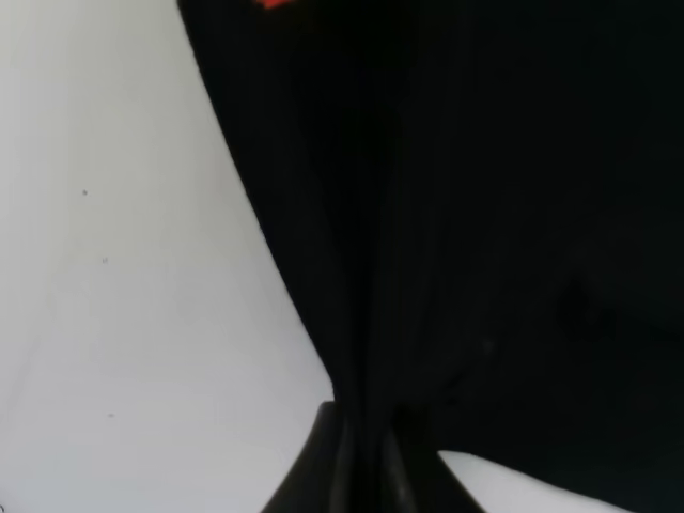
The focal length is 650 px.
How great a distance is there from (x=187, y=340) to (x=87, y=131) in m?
0.092

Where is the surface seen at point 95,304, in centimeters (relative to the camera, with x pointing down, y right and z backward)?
(1.9, -10.3, -27.2)

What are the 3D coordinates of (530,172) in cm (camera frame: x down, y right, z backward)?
(-3.1, 6.8, -23.9)

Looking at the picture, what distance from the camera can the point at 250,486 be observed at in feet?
0.972

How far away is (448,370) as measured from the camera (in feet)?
0.872

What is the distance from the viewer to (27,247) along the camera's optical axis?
0.874 feet

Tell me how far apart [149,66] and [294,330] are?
115 millimetres

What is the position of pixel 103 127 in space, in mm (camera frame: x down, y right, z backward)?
(-49, -91, -247)

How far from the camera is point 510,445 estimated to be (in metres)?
0.275

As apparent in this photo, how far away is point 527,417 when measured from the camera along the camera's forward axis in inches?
10.65

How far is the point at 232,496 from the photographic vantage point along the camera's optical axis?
29.9 centimetres

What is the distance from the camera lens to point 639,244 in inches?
9.64

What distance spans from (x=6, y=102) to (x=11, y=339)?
101mm

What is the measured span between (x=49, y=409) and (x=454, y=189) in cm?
20.2

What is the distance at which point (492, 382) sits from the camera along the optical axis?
0.875ft

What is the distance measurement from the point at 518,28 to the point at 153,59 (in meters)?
0.129

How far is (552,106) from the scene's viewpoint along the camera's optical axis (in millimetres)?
231

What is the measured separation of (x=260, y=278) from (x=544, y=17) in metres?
0.141
